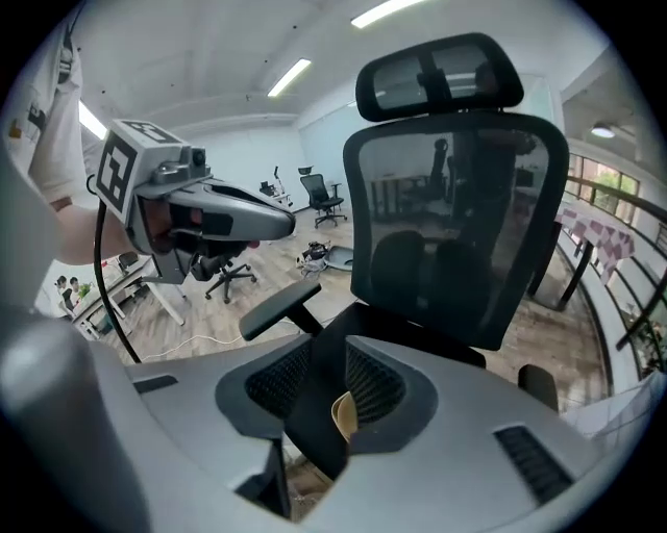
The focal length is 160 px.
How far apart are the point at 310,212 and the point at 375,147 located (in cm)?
406.6

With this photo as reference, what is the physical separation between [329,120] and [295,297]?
4028 mm

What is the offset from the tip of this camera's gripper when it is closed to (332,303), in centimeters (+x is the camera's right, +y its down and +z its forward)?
(1.1, 28.7, 116.0)

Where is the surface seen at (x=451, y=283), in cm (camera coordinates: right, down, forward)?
(27.9, 5.1, 31.6)

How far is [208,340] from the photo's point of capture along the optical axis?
1.09 metres

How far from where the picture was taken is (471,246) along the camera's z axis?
10.45 inches

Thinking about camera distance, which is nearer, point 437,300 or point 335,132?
point 437,300

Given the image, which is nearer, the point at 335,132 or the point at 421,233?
the point at 421,233

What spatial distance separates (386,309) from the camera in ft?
1.60

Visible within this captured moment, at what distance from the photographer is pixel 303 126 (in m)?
3.32

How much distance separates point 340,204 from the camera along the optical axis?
371.2cm

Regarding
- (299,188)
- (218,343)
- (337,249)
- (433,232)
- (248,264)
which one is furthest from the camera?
(299,188)

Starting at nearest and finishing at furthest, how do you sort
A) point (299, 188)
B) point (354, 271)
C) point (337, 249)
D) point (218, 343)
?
point (354, 271) < point (218, 343) < point (337, 249) < point (299, 188)

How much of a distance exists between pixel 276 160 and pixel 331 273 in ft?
12.12

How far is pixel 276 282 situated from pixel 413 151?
66.00 inches

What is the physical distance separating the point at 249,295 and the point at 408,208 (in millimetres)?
1699

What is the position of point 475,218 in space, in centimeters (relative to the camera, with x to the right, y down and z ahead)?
(28.8, -8.9, 24.6)

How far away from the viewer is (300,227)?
10.538 feet

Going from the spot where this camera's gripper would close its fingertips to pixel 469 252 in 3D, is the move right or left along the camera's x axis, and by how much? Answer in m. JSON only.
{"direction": "right", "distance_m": 0.297}

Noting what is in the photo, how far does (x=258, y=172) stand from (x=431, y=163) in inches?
168.67

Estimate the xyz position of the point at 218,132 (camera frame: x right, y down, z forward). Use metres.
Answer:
(-2.619, -2.977, 2.515)

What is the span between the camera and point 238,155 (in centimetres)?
299.9

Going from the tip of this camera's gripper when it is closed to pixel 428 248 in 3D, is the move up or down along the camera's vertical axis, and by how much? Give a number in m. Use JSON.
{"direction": "up", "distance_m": 0.085}

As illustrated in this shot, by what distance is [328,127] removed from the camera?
2926 mm

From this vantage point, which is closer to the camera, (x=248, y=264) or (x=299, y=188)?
(x=248, y=264)

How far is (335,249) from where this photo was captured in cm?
173.7

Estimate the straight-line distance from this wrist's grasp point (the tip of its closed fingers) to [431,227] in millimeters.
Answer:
341
